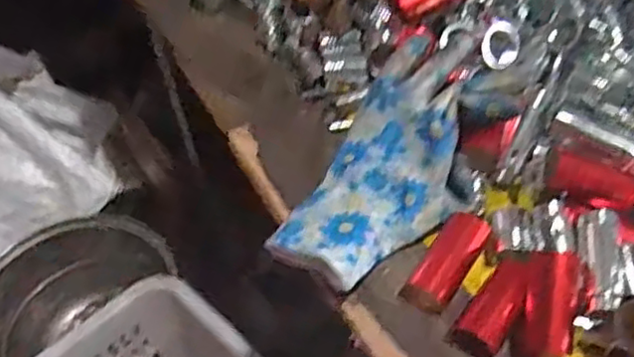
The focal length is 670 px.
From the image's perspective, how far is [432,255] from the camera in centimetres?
41.4

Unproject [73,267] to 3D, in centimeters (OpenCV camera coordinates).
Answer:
(-36.3, 13.8, 107.7)

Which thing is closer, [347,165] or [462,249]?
[462,249]

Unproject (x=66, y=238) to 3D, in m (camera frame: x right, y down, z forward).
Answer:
(-0.362, 0.090, 1.048)

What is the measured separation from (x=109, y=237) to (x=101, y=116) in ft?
0.789

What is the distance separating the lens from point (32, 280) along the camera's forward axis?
1.046m

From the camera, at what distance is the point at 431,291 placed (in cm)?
40.2

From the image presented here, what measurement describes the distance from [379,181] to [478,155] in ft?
0.228

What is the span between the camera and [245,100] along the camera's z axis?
0.605 meters

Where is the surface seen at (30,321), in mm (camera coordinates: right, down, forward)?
(-422, 217, 1065)

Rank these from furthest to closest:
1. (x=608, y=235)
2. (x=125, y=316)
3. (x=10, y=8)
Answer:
(x=10, y=8) > (x=125, y=316) > (x=608, y=235)

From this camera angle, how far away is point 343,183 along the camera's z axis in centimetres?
46.2

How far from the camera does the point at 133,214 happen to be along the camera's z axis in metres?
1.111

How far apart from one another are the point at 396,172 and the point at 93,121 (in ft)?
2.987

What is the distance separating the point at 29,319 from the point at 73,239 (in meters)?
0.138

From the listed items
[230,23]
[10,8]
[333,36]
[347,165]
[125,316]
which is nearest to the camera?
[347,165]

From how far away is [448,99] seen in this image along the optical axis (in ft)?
1.433

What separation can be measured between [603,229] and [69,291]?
89.7 cm

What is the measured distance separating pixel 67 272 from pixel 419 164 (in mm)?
787

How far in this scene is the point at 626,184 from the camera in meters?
0.431

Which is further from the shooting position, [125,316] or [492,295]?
[125,316]

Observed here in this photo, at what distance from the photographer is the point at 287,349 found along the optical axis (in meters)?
1.011

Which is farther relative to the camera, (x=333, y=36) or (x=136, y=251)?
(x=136, y=251)
